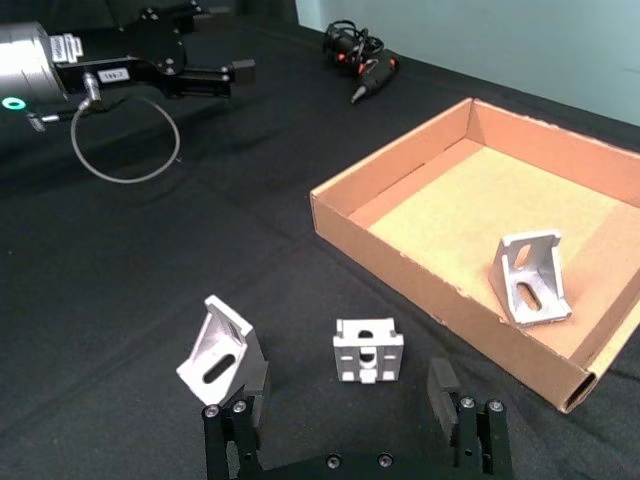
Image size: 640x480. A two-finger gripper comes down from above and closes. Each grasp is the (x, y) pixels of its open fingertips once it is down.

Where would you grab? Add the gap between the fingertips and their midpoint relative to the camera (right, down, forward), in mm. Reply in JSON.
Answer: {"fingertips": [[293, 374], [442, 362]], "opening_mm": 82, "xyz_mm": [27, 71, 217]}

